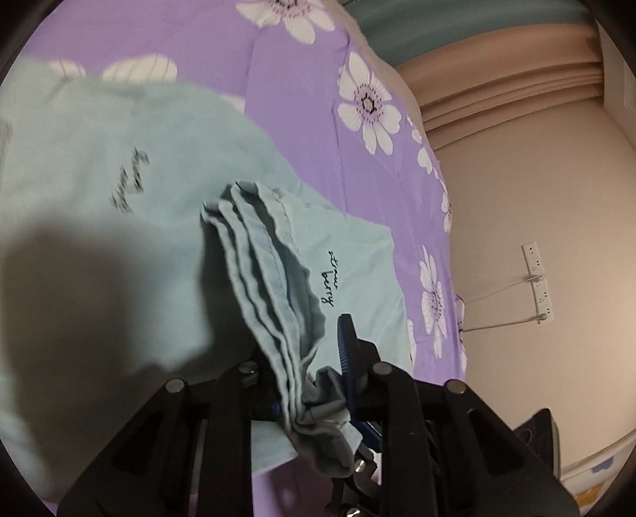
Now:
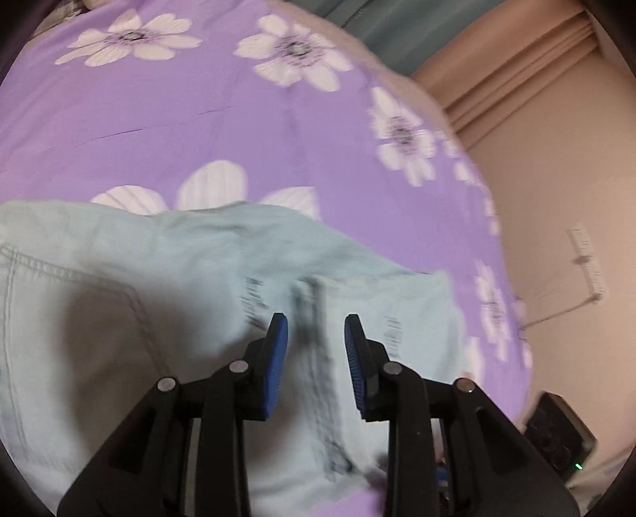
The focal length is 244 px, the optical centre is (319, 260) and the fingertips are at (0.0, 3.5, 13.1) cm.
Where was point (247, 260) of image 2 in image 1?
[137, 132]
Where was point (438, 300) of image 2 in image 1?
[382, 258]
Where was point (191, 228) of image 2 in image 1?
[96, 90]
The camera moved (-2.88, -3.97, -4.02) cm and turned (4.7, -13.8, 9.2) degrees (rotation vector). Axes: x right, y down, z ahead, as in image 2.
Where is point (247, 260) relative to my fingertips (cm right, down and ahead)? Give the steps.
Match in image 1: (137, 132)
Lens distortion: too large to triangulate
Depth by eye ≈ 13.7 cm
Right of the camera ≈ -4.2 cm
Down from the camera ≈ 0.0 cm
Offset = (right, down, depth) − fingertips = (-4.2, 0.0, 13.7) − (0.0, 3.5, 13.1) = (-4.2, -3.5, 0.6) cm
Between the fingers? no
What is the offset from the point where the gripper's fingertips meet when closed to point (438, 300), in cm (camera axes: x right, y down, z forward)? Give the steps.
Match in image 1: (382, 258)
Lens distortion: too large to triangulate
Depth by eye ≈ 25.1 cm
Right of the camera ≈ 13.5 cm
Down from the camera ≈ 4.6 cm
Offset = (right, down, depth) − fingertips = (13.5, 4.6, 25.1) − (0.0, 3.5, 13.1) = (13.5, 1.1, 12.0) cm
Between the fingers? no
